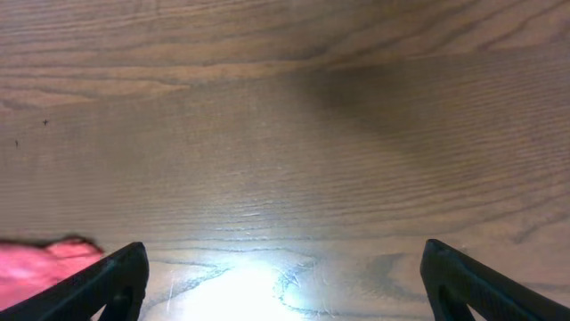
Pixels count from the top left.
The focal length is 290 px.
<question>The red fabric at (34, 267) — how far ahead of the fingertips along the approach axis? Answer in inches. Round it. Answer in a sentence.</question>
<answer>Depth-wise, along the approach, the red fabric at (34, 267) lies in front of the fingers by 6 in.</answer>
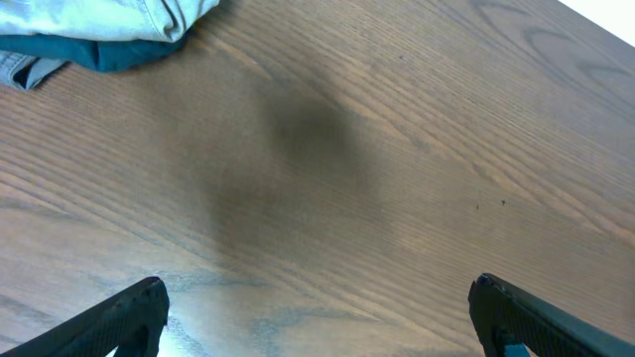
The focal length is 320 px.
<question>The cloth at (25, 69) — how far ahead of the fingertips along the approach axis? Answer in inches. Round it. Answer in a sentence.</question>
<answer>Depth-wise, along the approach, the cloth at (25, 69) lies in front of the fingers by 7 in.</answer>
